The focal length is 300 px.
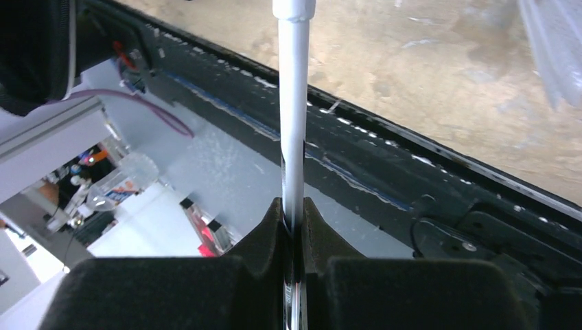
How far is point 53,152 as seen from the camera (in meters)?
0.811

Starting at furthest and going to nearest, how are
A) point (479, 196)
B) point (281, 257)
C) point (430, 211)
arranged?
point (430, 211), point (479, 196), point (281, 257)

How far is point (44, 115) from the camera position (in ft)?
2.125

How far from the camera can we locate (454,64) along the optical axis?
167 mm

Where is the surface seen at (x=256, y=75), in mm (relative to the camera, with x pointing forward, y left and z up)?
(286, 39, 91)

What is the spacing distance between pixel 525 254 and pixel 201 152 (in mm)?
445

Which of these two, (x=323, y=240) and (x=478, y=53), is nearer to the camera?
(x=323, y=240)

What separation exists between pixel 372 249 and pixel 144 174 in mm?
654

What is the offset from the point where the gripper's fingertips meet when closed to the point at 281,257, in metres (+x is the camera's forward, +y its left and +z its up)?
(-0.075, 0.002, -0.007)

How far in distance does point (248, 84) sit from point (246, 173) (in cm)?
17.2

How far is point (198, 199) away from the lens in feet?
2.383

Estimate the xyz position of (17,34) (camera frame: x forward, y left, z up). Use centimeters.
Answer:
(19.8, 18.7, 9.1)

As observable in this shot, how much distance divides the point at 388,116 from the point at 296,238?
5.90 inches

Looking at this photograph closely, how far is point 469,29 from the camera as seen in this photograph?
0.151 m

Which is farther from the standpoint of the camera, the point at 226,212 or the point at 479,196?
the point at 226,212

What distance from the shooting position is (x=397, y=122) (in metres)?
0.219

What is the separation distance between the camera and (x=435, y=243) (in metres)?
0.265

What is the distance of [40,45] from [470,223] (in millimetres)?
334

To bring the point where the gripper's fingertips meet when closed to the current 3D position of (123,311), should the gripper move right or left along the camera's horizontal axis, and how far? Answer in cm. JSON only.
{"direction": "left", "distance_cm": 1.6}

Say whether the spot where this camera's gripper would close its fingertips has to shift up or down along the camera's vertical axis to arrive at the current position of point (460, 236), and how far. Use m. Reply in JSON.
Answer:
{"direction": "down", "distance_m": 0.040}

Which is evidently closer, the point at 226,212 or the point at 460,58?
the point at 460,58

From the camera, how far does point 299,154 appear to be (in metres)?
0.086

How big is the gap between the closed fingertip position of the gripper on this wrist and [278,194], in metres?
0.265

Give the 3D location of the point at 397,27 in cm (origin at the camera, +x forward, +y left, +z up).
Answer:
(17.3, -5.9, 8.3)

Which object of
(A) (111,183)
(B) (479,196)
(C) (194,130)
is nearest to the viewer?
(B) (479,196)

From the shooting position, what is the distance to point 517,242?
210 millimetres

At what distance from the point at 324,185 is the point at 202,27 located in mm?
202
